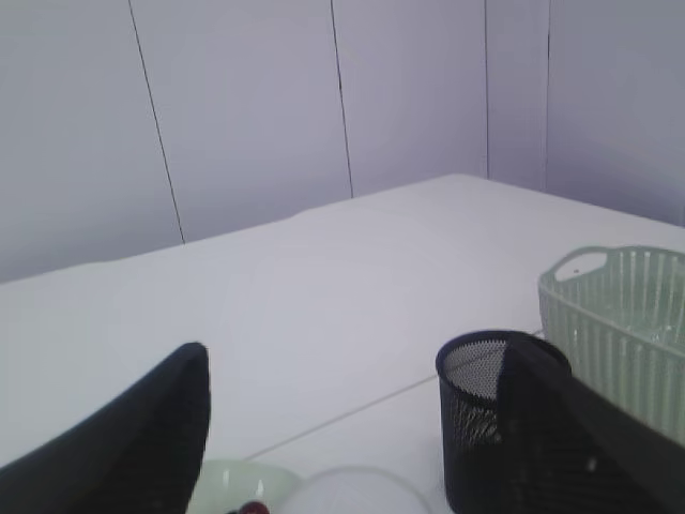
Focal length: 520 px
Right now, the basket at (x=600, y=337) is 331 mm from the gripper tips.
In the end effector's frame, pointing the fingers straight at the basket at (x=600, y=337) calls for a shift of 186 mm right and 135 mm down.
